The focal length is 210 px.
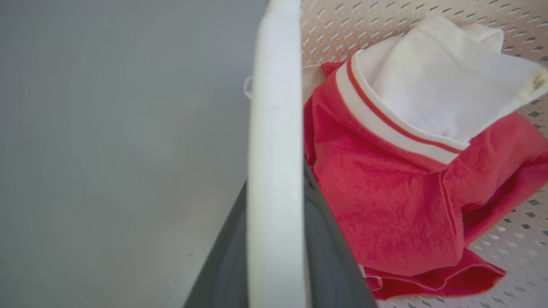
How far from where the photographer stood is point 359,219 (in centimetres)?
13.2

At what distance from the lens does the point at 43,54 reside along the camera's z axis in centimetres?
28.2

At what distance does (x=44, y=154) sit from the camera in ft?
0.88
